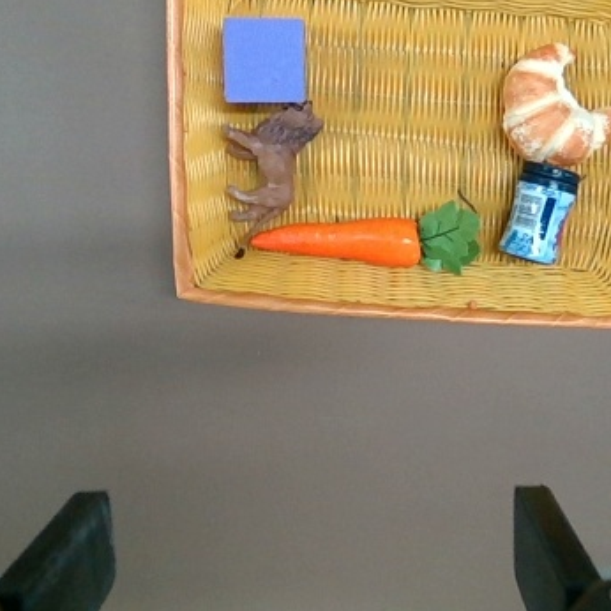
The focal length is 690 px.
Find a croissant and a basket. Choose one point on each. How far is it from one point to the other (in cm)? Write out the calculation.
Croissant: at (546, 124), depth ≈ 53.6 cm
Basket: at (417, 22), depth ≈ 56.4 cm
Gap in the image plane ≈ 13.4 cm
Depth gap = 56.4 - 53.6 = 2.8 cm
Straight-line distance = √(gap in the image plane² + depth gap²) = √(13.4² + 2.8²) = 13.7 cm
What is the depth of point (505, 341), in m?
0.607
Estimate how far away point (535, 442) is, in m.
0.620
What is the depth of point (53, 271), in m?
0.593
